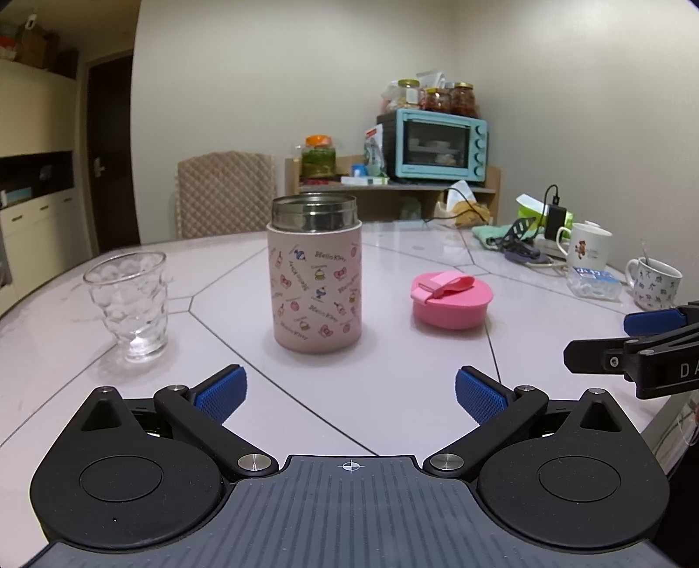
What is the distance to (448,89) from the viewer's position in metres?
1.253

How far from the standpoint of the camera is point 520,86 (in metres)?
1.030

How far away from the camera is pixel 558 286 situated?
43.9 cm

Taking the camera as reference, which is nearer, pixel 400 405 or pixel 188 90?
pixel 400 405

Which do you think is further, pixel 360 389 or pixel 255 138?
pixel 255 138

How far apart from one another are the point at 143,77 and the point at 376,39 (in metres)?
1.124

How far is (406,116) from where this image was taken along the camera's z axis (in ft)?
3.876

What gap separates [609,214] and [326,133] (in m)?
1.211

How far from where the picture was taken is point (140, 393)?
0.226 m

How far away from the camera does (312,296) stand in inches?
10.72

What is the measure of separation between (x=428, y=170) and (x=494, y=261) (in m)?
0.878

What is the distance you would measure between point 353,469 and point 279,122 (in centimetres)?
151.1

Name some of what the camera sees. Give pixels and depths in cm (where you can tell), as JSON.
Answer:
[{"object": "pink Hello Kitty bottle", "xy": [315, 280], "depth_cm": 26.7}, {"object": "clear glass", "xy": [127, 306]}]

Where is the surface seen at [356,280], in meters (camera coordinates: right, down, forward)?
(0.006, -0.007, 0.289)

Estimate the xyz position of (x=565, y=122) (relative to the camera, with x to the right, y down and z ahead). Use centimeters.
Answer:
(77.3, -59.3, 87.5)

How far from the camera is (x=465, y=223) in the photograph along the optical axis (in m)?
0.771

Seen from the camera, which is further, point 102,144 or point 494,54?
point 102,144

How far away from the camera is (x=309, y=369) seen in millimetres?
273
